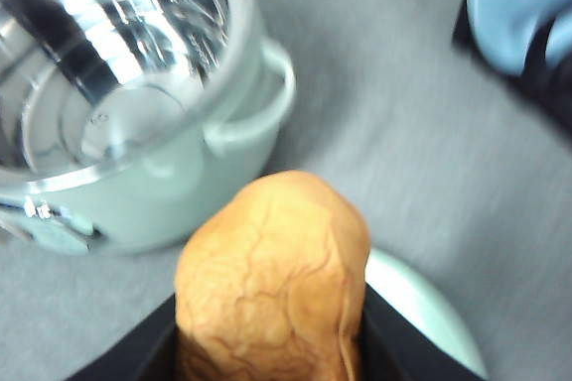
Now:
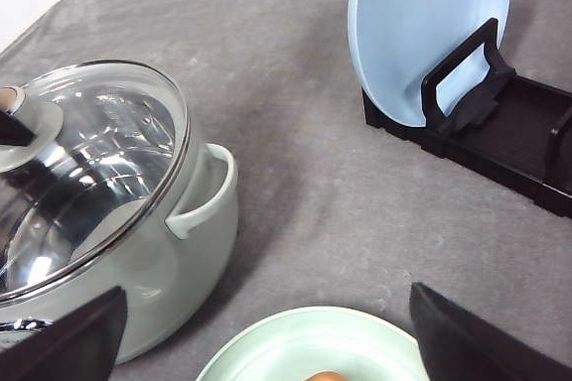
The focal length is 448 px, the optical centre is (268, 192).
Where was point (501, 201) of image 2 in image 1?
out of view
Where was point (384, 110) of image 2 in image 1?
[482, 43]
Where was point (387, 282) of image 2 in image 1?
[424, 235]
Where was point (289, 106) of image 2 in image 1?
[364, 0]
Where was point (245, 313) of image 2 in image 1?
hidden
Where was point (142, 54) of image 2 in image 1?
out of view
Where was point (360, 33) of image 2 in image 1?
out of view
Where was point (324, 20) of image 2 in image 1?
out of view
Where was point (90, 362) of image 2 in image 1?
on the gripper
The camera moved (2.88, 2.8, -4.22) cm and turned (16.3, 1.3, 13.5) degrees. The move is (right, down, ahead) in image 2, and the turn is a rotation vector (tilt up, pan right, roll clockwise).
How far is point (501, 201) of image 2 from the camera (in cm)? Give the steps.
Match in image 1: out of view, so can't triangulate
Depth ≈ 38.4 cm
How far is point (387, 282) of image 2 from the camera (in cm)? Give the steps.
Match in image 1: (424, 235)
Lens distortion: small
With the camera's turn undone = (424, 235) rotated by (-16.3, -1.3, -13.5) degrees = (443, 329)
Parallax in x = 443 - 387 = 56 px
Pixels from centre = 443 - 268 = 175 px
Depth = (focal length · move right - pixels from centre · move ahead) / parallax = (448 · 2.88 - 175 · (-4.22)) / 56 = (1290.24 - (-738.5)) / 56 = 2028.74 / 56 = 36.2 cm
